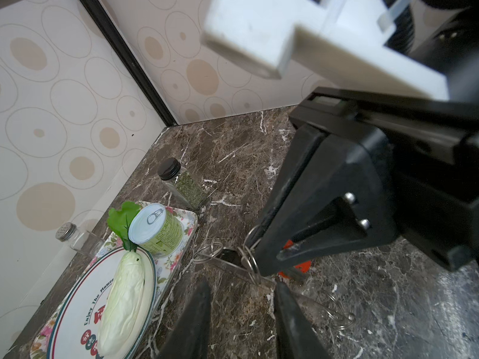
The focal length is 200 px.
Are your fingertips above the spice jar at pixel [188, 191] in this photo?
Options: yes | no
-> no
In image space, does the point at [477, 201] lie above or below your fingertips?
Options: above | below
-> above
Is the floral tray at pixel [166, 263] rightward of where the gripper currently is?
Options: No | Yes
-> No
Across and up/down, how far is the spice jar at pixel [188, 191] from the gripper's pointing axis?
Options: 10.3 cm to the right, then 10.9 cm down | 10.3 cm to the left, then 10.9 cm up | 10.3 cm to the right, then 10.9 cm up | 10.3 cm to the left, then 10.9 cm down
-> 10.3 cm to the left, then 10.9 cm down
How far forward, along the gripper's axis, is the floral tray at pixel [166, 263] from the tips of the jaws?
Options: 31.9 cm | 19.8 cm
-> 19.8 cm
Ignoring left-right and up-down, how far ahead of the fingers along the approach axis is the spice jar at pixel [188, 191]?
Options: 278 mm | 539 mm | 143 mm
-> 278 mm
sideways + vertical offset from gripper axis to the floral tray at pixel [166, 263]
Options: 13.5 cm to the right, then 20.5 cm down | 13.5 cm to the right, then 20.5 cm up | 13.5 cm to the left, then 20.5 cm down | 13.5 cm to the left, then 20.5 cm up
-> 13.5 cm to the left, then 20.5 cm down
